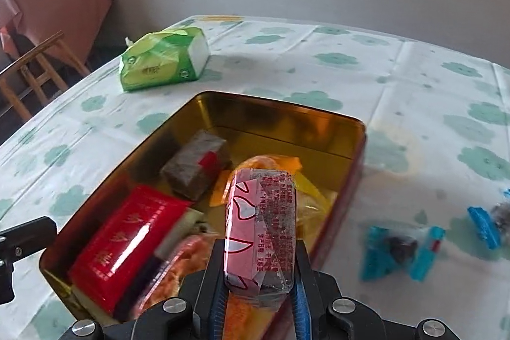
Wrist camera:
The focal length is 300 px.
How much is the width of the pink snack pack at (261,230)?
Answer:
2.5 centimeters
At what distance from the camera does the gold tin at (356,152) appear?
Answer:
21.1 centimeters
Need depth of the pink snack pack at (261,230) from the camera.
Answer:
10.4 centimeters
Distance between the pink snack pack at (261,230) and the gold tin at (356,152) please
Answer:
13.3 centimeters
